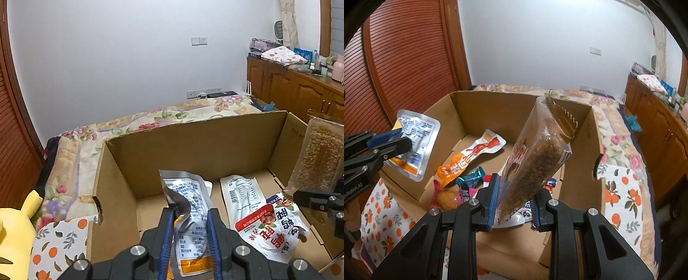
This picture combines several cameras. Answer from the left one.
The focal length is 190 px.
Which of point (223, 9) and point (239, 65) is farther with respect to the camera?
point (239, 65)

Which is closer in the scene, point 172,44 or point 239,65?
point 172,44

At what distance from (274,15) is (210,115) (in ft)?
5.821

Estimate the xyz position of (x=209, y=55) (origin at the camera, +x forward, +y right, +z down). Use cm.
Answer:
(188.6, 37.1, -92.1)

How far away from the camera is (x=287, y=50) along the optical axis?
58.87 inches

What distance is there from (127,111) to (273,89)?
60.27 inches

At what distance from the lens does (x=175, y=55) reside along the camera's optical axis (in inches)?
71.81

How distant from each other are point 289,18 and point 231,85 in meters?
1.087

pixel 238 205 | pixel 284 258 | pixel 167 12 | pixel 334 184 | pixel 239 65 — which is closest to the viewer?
pixel 334 184

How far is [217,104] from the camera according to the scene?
1306mm

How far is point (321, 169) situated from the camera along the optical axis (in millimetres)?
140

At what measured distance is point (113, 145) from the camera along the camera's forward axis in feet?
0.868

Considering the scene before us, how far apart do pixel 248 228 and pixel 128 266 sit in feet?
0.672

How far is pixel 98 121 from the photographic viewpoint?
1966 millimetres

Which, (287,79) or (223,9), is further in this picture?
(223,9)

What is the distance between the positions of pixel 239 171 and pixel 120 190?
211 millimetres

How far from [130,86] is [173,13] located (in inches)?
34.15

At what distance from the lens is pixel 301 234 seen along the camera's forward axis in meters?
0.207

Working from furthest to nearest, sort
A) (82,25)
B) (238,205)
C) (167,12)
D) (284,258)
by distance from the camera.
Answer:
(167,12) > (82,25) > (238,205) > (284,258)

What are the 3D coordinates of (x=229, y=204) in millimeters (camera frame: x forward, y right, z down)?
(275, 90, 100)

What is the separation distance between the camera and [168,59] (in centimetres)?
182.7

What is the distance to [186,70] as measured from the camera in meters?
1.930

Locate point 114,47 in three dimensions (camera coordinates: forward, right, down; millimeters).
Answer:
(1630, -561, -904)
